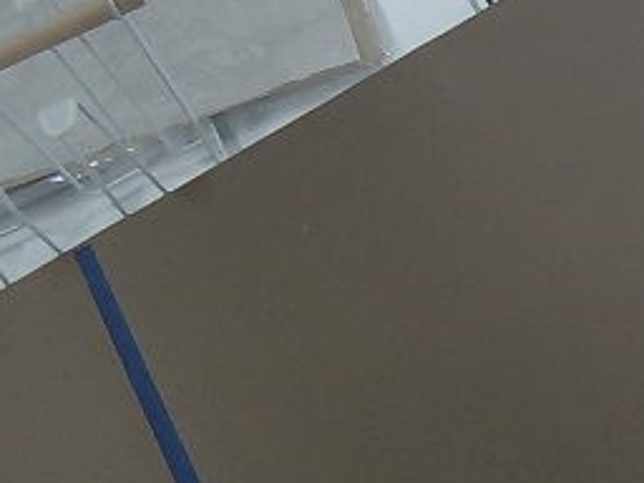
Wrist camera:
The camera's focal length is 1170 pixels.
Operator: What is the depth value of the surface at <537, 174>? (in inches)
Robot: 22.8 inches
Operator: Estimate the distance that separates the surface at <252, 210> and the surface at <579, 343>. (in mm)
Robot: 192 millimeters
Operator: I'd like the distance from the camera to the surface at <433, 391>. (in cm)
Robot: 53.5 centimeters
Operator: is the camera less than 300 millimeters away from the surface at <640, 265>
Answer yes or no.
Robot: no
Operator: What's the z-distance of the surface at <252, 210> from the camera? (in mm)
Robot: 623 millimeters
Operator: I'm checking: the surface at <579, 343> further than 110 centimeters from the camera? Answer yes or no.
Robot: no
